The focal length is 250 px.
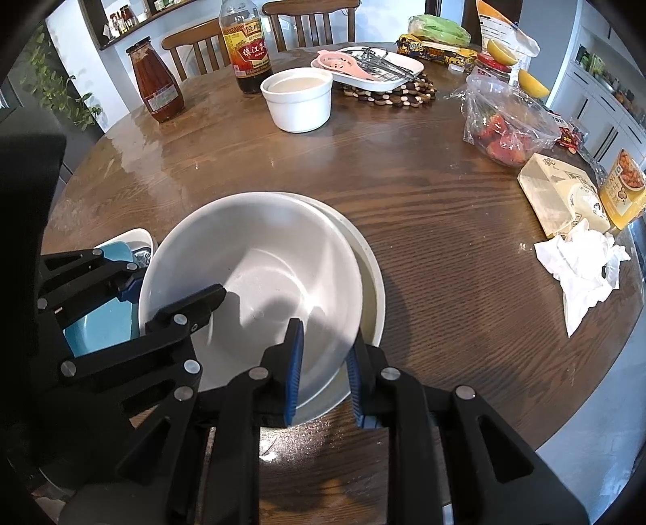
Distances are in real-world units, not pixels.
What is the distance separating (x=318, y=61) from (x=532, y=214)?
34.3 cm

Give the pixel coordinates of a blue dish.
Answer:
(101, 323)

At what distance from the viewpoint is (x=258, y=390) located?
7.0 cm

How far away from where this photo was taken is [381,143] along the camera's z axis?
254 millimetres

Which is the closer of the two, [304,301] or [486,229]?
[304,301]

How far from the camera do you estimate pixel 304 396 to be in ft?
0.312

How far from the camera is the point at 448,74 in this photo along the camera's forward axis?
1.183 feet

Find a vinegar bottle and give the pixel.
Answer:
(246,44)

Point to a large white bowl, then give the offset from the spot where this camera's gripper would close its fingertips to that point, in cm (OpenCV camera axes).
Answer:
[258, 258], offset (-4.4, -4.0, 2.8)

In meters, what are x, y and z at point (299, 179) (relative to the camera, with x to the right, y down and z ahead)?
(-0.025, -0.084, 0.236)

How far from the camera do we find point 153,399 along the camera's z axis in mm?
64

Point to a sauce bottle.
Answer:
(155,81)

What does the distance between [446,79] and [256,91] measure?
0.365 metres

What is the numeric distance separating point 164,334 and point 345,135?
0.886ft

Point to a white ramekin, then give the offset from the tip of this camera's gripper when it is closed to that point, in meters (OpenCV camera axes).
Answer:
(296, 96), offset (-0.030, -0.211, 0.085)

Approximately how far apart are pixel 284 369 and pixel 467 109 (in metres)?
0.317

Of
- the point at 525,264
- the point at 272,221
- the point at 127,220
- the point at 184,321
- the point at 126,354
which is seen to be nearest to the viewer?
the point at 126,354

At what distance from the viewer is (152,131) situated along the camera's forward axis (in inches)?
13.27

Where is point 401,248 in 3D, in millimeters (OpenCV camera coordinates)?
(63, -13, 197)

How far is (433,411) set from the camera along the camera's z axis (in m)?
0.065

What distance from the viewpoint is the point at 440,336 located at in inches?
6.50

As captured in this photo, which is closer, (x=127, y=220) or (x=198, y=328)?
(x=198, y=328)
